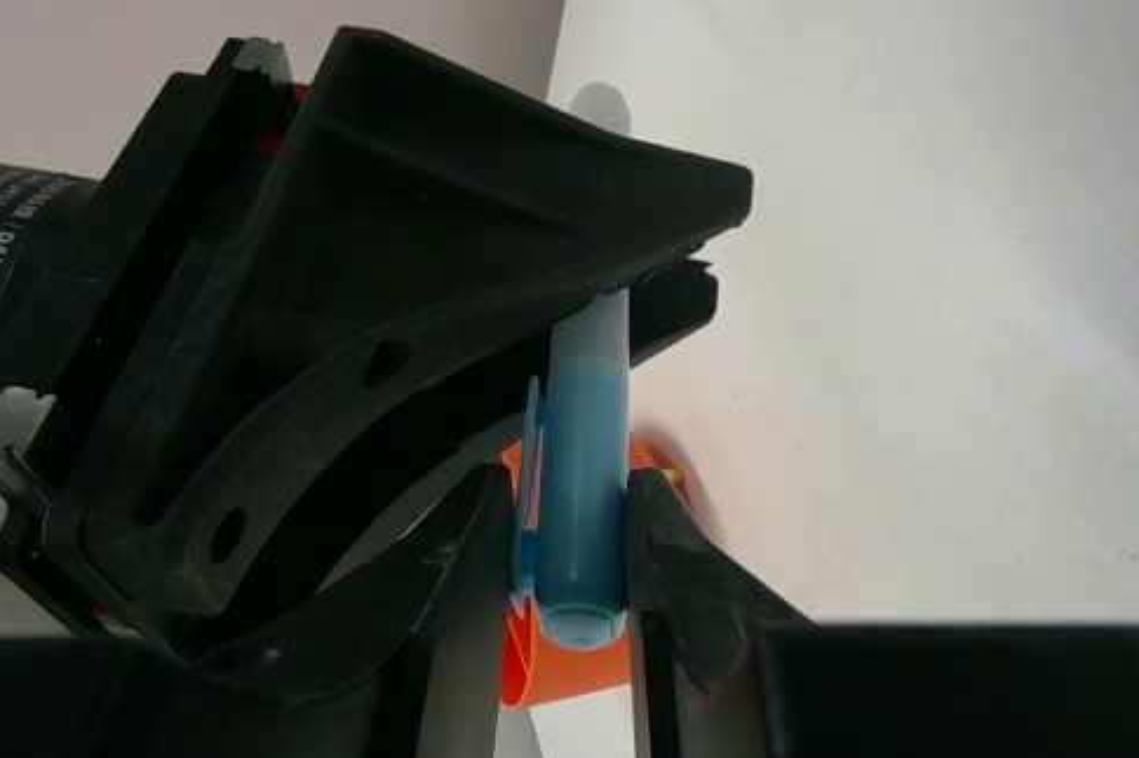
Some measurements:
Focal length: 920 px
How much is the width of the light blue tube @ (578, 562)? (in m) 0.013
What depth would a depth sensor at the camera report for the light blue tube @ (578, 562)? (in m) 0.140
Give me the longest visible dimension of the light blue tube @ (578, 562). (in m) 0.057
